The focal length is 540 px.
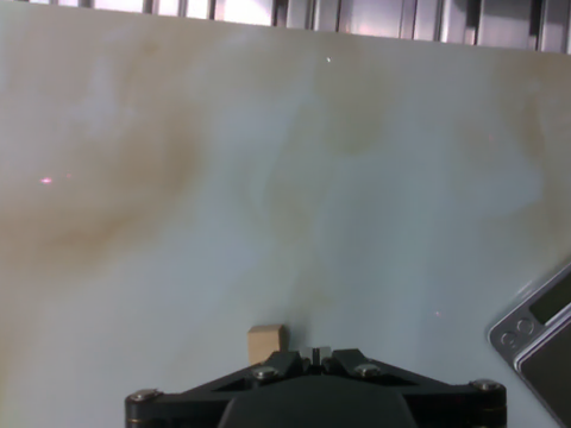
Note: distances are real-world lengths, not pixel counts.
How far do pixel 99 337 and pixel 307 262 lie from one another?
0.451ft

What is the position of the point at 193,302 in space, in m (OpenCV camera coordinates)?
(-0.057, 0.055, 0.342)

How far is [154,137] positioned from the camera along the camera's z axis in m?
0.34

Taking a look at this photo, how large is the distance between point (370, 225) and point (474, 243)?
2.59 inches

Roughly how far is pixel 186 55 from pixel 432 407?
0.917 ft

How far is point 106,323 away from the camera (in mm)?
345

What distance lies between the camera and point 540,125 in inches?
12.76

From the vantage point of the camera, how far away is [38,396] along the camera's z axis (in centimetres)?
35.0

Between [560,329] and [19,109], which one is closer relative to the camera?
[560,329]

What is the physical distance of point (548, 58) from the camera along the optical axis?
323mm

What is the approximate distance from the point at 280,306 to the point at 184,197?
0.09m

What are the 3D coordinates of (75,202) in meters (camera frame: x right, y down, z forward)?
(-0.129, -0.007, 0.344)

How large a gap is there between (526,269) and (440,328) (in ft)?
0.21

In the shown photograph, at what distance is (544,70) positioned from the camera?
1.060ft

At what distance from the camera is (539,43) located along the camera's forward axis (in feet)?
1.07

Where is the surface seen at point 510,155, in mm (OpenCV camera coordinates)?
(140, -37, 326)

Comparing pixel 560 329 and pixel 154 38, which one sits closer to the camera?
pixel 560 329

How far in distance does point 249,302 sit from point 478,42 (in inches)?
8.54

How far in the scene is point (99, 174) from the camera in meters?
0.34

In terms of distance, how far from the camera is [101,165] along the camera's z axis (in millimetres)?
343
